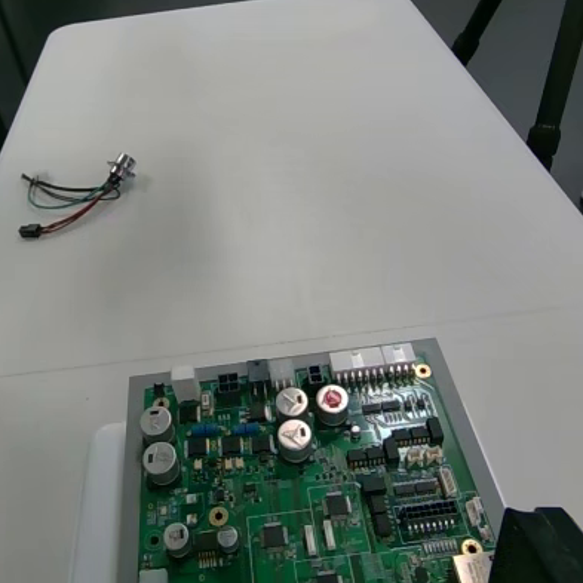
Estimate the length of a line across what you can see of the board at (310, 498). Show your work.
Real span: about 17.2 cm
Edge pixels: (140, 520), (472, 478)
Span in the image = sqrt((472 - 140)^2 + (520 - 478)^2) = 335 px
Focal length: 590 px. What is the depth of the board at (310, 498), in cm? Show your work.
Distance = focal length * real span / span in the image = 590 * 17.2 / 335 = 30.3 cm
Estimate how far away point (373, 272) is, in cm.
60.9
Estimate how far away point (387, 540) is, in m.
0.281
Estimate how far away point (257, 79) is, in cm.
95.6
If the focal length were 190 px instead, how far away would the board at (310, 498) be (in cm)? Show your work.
Distance = focal length * real span / span in the image = 190 * 17.2 / 335 = 9.8 cm
